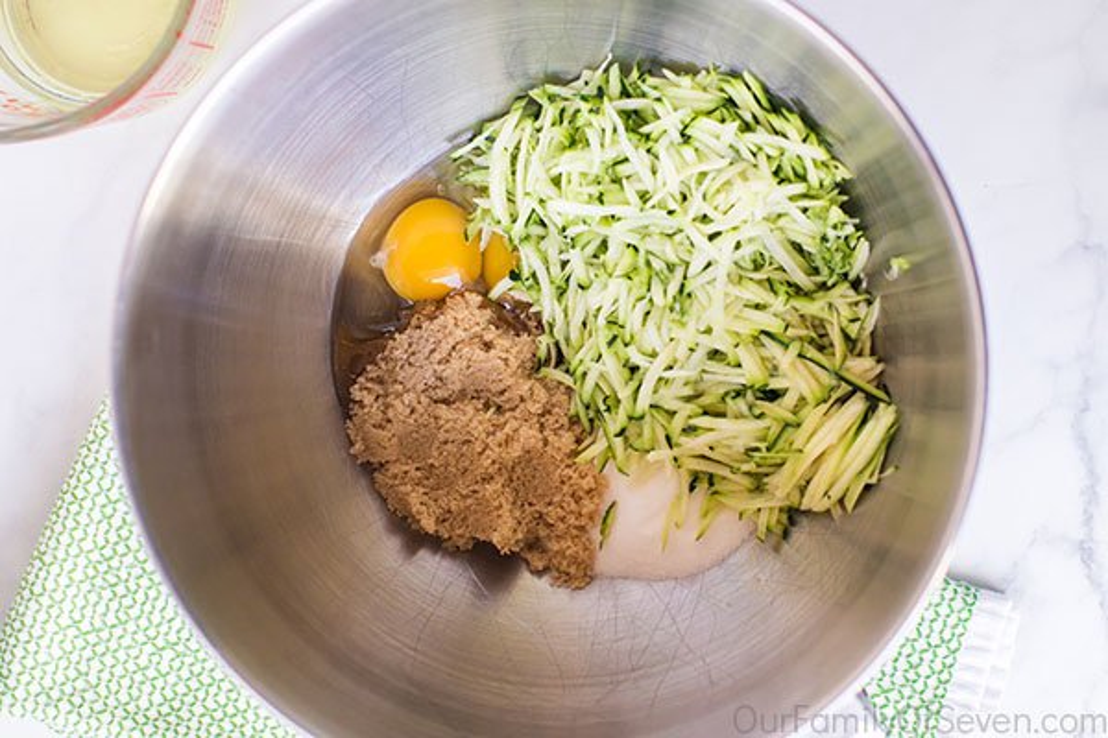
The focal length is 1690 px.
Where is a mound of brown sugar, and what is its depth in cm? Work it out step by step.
Pixel: (477, 441)
Edge pixels: (396, 334), (588, 582)
Apparent size = √((588 − 396)² + (582 − 334)²) = 314 px
Real size ≈ 11.0 cm
Depth = focal length × real size ÷ apparent size = 1690 × 11.0 ÷ 314 = 59.2 cm
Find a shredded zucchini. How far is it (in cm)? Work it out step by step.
Pixel: (693, 285)
Edge pixels: (556, 85), (848, 510)
Apparent size = √((848 − 556)² + (510 − 85)²) = 516 px
Real size ≈ 17.8 cm
Depth = focal length × real size ÷ apparent size = 1690 × 17.8 ÷ 516 = 58.3 cm
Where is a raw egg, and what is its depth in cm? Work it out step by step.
Pixel: (429, 251)
Edge pixels: (416, 299), (442, 198)
Apparent size = √((442 − 416)² + (299 − 198)²) = 104 px
Real size ≈ 3.8 cm
Depth = focal length × real size ÷ apparent size = 1690 × 3.8 ÷ 104 = 61.8 cm
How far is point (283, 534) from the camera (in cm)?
58.5
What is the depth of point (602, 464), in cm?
59.5
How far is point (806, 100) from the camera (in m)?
0.566
